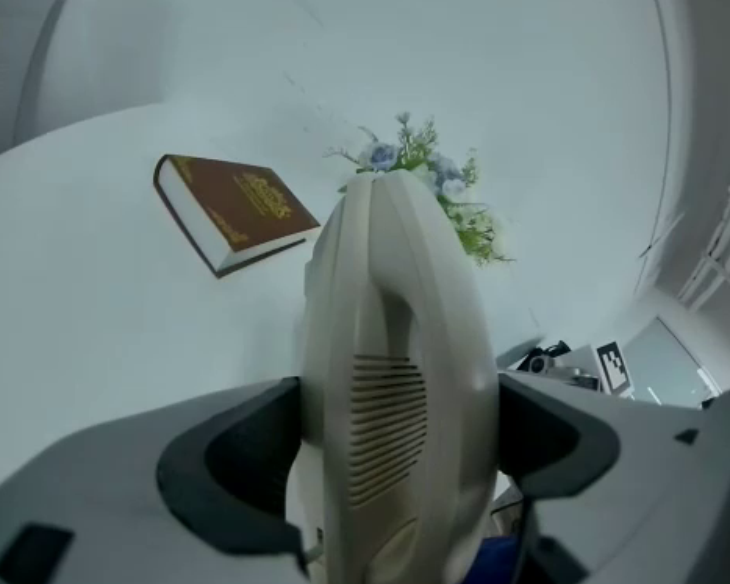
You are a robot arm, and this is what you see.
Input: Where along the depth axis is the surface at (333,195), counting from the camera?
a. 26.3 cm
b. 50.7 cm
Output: b
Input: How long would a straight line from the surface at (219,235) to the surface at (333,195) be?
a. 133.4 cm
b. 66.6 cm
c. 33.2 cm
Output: c
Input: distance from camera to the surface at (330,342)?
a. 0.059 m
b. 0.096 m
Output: b
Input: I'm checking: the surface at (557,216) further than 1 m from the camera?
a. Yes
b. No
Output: b
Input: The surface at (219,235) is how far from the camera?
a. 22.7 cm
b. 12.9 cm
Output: a
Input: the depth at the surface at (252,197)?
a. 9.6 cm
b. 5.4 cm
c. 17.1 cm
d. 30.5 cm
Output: d
